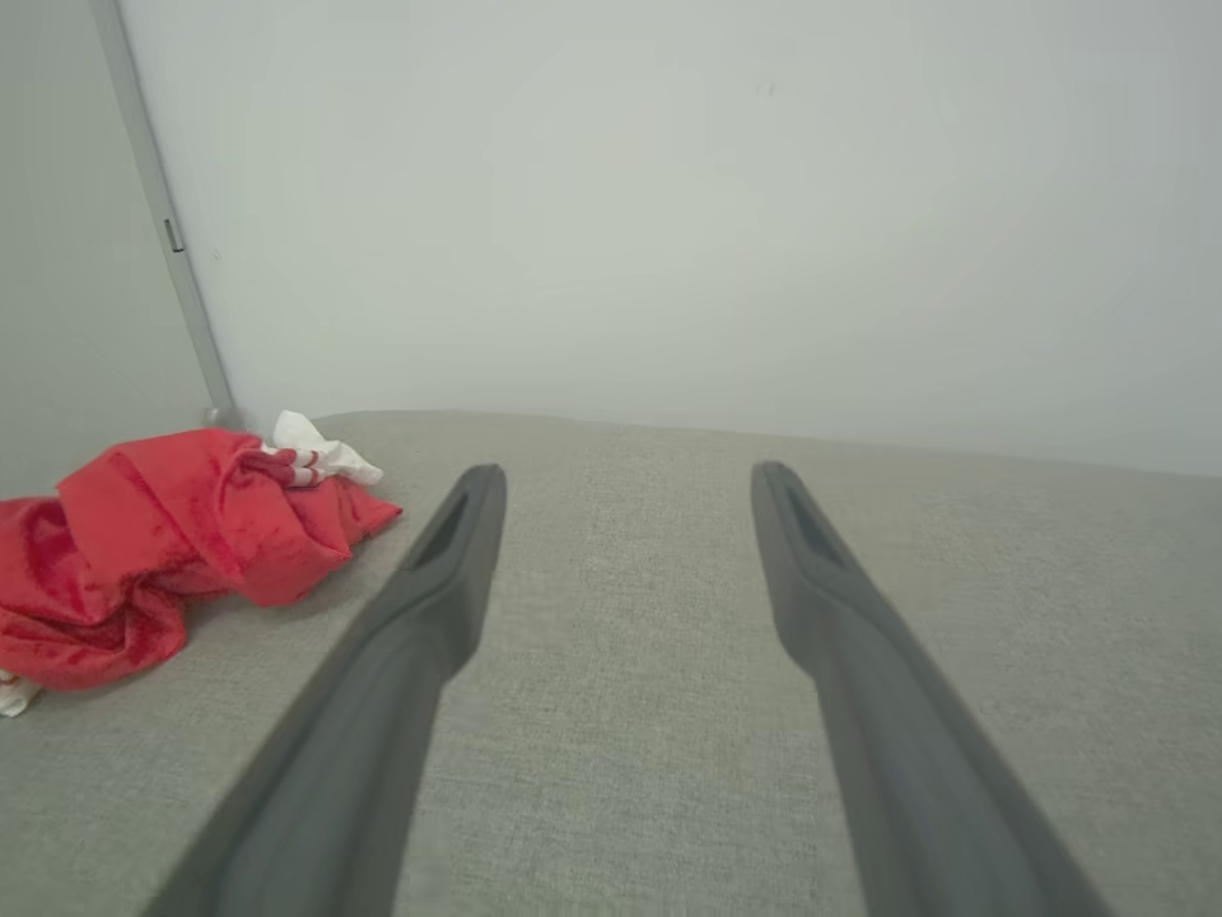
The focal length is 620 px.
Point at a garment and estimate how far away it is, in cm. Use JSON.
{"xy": [133, 547], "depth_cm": 26.2}
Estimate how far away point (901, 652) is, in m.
0.068
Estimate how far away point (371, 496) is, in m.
0.391
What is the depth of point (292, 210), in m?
0.674
